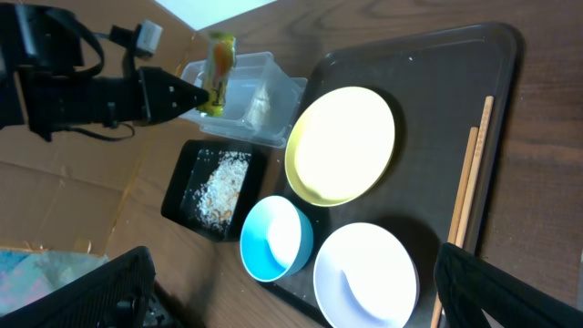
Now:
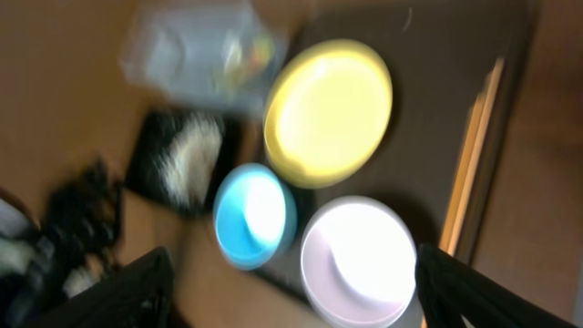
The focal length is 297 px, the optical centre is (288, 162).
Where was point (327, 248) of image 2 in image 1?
[338, 266]
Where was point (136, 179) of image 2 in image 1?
[172, 206]
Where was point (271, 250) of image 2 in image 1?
[288, 265]
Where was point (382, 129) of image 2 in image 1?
[387, 157]
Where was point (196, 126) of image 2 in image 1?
[227, 157]
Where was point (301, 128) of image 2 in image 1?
[318, 157]
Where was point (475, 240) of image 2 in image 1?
[475, 258]
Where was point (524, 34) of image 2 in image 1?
[512, 68]
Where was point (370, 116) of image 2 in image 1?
[378, 145]
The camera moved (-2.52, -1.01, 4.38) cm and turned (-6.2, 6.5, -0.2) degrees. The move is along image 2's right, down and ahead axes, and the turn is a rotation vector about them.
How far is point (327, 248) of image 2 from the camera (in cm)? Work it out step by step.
Match in image 1: (338, 266)
Lens distortion: small
With the camera's turn undone = (338, 266) rotated by (6.2, -6.5, 0.2) degrees = (303, 230)
Parallax in x = 303 − 327 = -24 px
Pixels from centre = 303 − 288 = 15 px
Depth = (focal length × move right − pixels from centre × move ahead) / parallax = (297 × (-2.52) − 15 × 4.38) / (-24) = (-748.44 − 65.7) / (-24) = -814.14 / (-24) = 33.9 cm
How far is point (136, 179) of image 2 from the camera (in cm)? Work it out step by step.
Match in image 1: (172, 206)
Lens distortion: small
With the camera's turn undone = (172, 206) rotated by (6.2, -6.5, 0.2) degrees = (133, 174)
Parallax in y = 174 − 179 = -5 px, too small to triangulate
Depth by eye ≈ 62.3 cm
